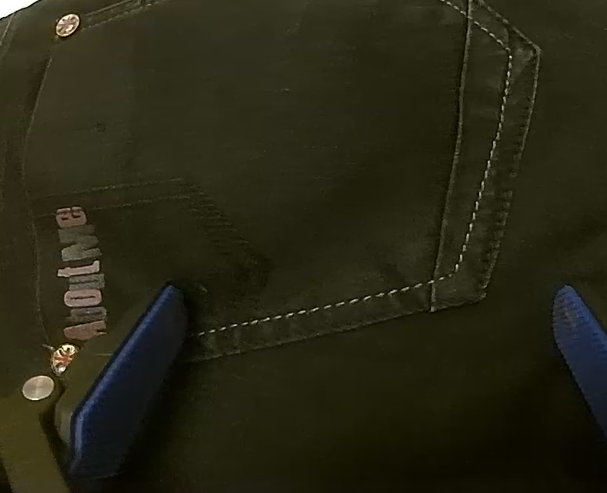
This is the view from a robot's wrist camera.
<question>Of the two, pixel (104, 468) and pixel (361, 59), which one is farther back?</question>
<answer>pixel (361, 59)</answer>
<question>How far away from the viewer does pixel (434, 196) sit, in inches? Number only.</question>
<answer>4.6</answer>
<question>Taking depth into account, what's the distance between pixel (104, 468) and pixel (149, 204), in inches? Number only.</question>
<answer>2.9</answer>
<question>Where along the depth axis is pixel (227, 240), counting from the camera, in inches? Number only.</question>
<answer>4.8</answer>
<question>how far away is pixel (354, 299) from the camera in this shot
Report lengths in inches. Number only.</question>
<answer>4.5</answer>
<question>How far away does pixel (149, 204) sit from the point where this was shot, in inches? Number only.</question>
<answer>5.0</answer>
